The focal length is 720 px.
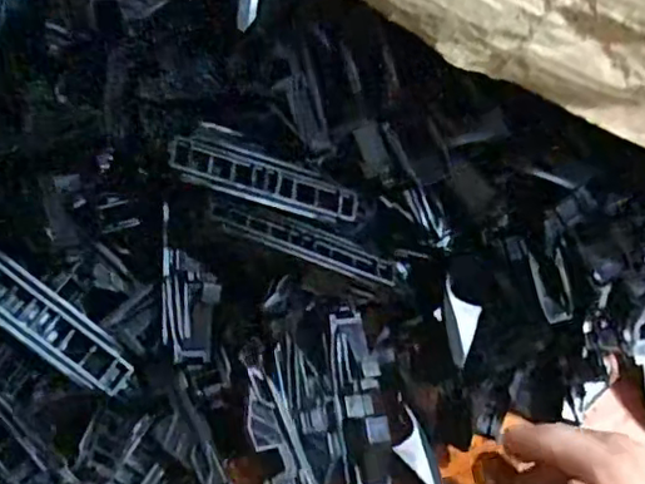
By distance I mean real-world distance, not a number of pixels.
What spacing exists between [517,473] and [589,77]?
16.0 cm

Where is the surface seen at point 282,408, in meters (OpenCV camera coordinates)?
(-0.016, 0.064, 0.279)

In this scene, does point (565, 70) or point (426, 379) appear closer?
point (565, 70)

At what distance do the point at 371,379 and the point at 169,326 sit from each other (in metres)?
0.085

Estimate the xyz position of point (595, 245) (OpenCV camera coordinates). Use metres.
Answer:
(0.115, 0.001, 0.313)

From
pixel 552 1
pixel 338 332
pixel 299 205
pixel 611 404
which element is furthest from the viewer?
pixel 611 404

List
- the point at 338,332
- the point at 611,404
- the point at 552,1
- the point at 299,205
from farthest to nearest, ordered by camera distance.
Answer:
the point at 611,404, the point at 338,332, the point at 299,205, the point at 552,1

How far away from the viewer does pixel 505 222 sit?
0.311 meters

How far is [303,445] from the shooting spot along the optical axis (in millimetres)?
282

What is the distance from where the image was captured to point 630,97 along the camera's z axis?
262 mm

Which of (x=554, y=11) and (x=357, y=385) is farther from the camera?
(x=357, y=385)

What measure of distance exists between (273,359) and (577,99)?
0.150 meters

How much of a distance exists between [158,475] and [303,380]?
68mm

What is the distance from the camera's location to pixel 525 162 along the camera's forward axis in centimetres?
30.8

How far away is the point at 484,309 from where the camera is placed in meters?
0.311

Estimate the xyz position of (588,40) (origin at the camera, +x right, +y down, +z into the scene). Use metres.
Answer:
(0.088, -0.067, 0.246)

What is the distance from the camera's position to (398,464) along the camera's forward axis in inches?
11.48

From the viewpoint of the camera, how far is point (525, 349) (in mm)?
315

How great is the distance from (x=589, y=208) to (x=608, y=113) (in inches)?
2.20

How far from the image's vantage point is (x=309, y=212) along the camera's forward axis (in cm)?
27.3

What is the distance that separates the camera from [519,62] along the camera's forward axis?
249mm

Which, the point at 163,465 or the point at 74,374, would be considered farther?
the point at 163,465
